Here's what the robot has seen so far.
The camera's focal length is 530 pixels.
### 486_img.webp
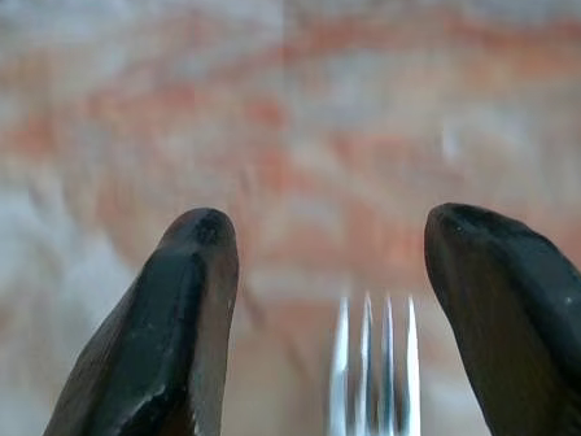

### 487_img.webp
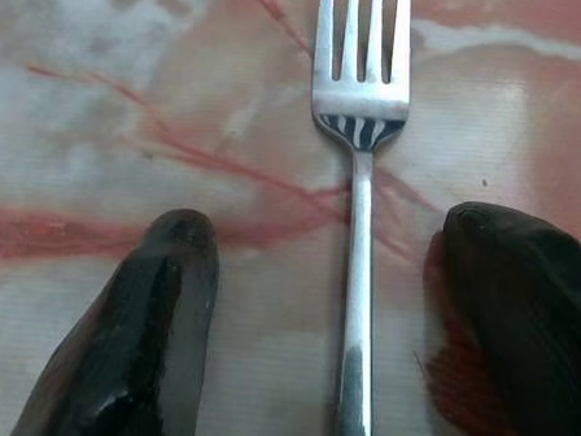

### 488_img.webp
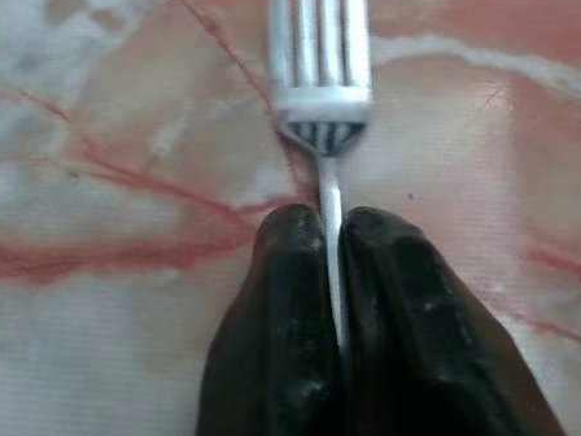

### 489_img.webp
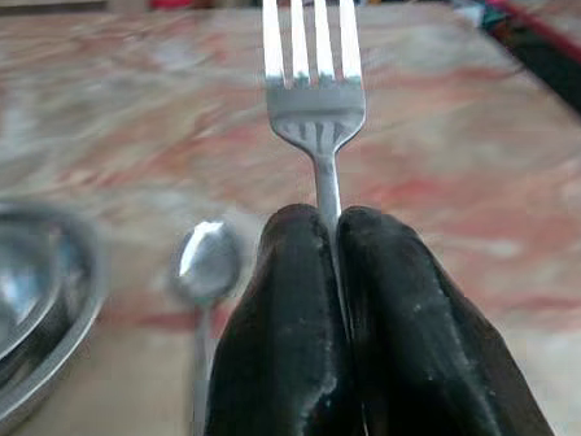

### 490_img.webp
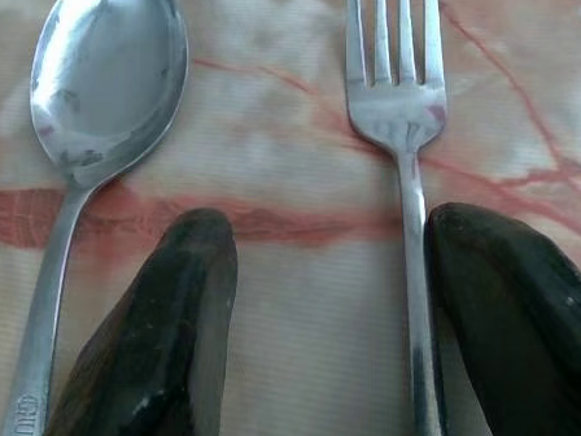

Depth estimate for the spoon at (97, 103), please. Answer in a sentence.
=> Seen from the camera, the spoon at (97, 103) lies at a depth of 0.125 m.
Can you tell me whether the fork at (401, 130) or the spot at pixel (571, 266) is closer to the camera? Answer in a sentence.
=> Between the spot at pixel (571, 266) and the fork at (401, 130), the nearer to the camera turns out to be the spot at pixel (571, 266).
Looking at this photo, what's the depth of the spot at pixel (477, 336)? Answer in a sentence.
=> From where the picture was taken, the spot at pixel (477, 336) is about 0.089 m away.
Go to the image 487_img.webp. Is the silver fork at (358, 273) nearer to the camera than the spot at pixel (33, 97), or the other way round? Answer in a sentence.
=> Between the spot at pixel (33, 97) and the silver fork at (358, 273), the one more in the foreground is the silver fork at (358, 273).
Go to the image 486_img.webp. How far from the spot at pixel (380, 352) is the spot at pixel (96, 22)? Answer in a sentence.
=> The distance separating the spot at pixel (96, 22) and the spot at pixel (380, 352) is roughly 0.332 m.
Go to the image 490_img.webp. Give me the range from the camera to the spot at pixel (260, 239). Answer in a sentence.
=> Relative to the camera, the spot at pixel (260, 239) sits at a depth of 0.116 m.
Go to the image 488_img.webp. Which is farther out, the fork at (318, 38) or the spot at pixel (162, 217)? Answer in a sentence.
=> When the fork at (318, 38) and the spot at pixel (162, 217) are compared by camera distance, the farther is the fork at (318, 38).
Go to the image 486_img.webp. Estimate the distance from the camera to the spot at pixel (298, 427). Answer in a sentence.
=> The distance between the lens and the spot at pixel (298, 427) is 0.141 m.
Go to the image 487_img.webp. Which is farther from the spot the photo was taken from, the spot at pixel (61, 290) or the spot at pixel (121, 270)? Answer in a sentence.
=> Depth comparison of the spot at pixel (61, 290) and the spot at pixel (121, 270): the farther is the spot at pixel (61, 290).
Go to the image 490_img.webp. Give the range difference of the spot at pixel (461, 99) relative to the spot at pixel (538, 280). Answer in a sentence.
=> How much farther the spot at pixel (461, 99) is than the spot at pixel (538, 280) from the camera: 0.057 m.
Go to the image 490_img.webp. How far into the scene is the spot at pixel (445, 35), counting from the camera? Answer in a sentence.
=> The spot at pixel (445, 35) appears at a camera distance of 0.135 m.
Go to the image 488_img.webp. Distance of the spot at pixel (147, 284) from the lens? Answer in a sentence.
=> Looking through the camera, the spot at pixel (147, 284) is about 0.107 m away.
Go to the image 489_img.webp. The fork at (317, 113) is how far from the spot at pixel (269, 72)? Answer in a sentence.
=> As the crow flies, the spot at pixel (269, 72) to the fork at (317, 113) is 0.019 m.
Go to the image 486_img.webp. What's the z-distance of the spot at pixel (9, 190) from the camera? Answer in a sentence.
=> The camera sees the spot at pixel (9, 190) at a depth of 0.216 m.
